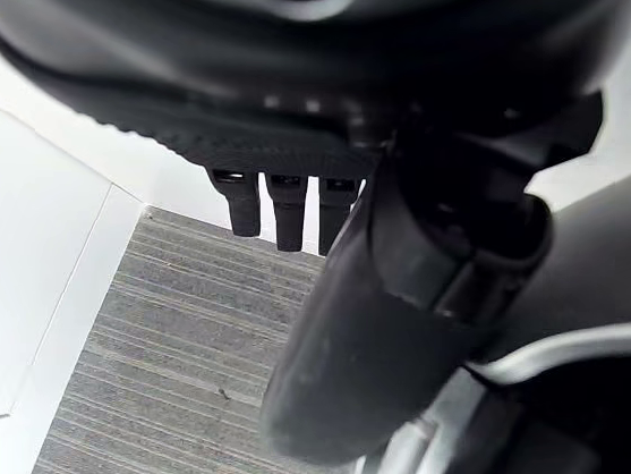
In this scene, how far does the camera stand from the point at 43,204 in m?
0.516

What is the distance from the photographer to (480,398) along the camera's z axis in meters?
0.052

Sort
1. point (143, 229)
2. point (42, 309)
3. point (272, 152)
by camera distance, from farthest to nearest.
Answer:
point (143, 229) > point (42, 309) > point (272, 152)

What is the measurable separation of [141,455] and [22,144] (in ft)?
1.658

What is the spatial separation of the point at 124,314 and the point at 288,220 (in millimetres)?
649

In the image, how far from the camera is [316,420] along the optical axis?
0.231 feet

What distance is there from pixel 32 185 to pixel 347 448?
0.583 metres

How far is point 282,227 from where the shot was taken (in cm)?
13.9

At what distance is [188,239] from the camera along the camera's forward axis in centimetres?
69.1

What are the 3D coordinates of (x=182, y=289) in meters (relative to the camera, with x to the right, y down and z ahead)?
(-0.249, 0.100, 0.663)

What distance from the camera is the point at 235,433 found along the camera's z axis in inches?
22.87

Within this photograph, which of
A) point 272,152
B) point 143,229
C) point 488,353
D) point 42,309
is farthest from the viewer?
point 143,229

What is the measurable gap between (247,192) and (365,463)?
83 mm

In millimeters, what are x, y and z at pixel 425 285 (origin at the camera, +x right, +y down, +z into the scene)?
(15, 7, 47)

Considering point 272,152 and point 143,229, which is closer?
point 272,152

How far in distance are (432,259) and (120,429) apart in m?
0.735

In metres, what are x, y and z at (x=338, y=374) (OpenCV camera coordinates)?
(0.004, 0.025, 0.062)

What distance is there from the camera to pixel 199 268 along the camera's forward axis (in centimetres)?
67.2

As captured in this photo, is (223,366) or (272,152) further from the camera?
(223,366)

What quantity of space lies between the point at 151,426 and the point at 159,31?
2.303 feet

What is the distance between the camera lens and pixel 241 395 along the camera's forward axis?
596 millimetres

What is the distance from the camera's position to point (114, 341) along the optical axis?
2.125ft
